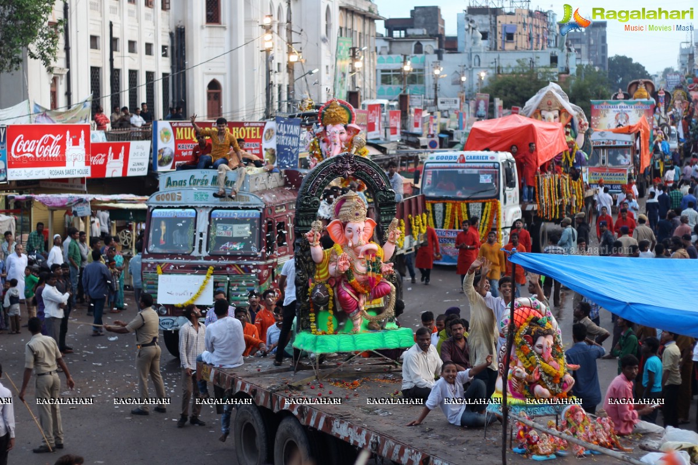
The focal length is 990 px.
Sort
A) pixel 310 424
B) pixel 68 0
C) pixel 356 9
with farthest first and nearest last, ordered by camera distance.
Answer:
pixel 356 9, pixel 68 0, pixel 310 424

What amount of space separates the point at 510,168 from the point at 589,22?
22.9 metres

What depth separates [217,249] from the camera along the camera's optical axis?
15219 millimetres

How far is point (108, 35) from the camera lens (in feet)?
128

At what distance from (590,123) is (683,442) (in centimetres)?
3461

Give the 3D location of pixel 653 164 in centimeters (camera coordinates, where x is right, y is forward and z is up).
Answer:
(1290, 4188, 287)

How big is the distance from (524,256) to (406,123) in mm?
48190

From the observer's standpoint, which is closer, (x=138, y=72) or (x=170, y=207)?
(x=170, y=207)

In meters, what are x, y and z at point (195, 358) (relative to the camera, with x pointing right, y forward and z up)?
(-1.90, 12.27, -1.57)

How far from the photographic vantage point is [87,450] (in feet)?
37.1

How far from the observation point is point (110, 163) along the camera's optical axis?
2788cm

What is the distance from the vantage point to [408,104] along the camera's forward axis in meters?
57.0

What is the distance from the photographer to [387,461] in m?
10.3

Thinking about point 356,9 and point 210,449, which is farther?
point 356,9

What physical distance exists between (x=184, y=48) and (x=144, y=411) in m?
34.8

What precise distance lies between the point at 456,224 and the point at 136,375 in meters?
9.70

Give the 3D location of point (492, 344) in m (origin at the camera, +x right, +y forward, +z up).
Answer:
(1.50, 10.38, -1.17)

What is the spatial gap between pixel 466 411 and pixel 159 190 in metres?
8.56

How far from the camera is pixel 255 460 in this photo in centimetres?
1044

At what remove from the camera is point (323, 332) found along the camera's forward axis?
10906 mm

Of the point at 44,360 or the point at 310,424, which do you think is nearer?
the point at 310,424

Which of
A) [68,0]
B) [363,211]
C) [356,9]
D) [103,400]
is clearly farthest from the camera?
[356,9]

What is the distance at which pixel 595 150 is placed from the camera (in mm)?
32812
